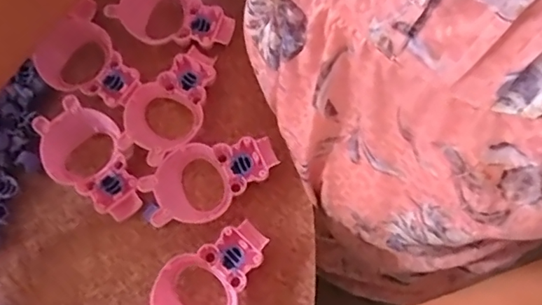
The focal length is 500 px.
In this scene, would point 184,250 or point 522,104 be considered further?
point 184,250

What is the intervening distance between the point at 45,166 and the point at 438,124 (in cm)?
29.2

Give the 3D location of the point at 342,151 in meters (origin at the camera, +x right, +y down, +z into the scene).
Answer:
(0.049, -0.001, 0.344)

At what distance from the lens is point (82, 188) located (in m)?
0.386

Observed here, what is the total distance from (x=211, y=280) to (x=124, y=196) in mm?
92

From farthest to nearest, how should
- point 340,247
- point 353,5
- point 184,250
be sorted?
1. point 340,247
2. point 184,250
3. point 353,5

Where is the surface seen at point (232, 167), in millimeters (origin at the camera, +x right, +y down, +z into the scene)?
(-30, 12, 388)

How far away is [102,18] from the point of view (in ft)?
1.430

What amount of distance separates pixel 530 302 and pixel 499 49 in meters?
0.167

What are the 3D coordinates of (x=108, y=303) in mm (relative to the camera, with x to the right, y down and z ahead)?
(-123, 114, 376)

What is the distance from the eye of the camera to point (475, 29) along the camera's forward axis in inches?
7.97

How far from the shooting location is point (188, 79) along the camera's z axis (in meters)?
0.413

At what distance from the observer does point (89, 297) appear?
37.7 centimetres

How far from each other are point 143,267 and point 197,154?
96 millimetres

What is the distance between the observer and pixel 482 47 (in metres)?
0.205

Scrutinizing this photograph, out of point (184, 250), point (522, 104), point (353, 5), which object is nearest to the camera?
point (522, 104)

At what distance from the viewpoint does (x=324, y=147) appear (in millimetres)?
351

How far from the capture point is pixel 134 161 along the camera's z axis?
16.13 inches

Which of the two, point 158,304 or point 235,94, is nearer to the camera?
point 158,304

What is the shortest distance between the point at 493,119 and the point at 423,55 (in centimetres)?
4.3

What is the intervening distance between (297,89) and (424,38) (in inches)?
4.31

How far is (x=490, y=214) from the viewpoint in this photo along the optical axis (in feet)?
0.873

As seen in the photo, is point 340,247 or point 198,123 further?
point 340,247
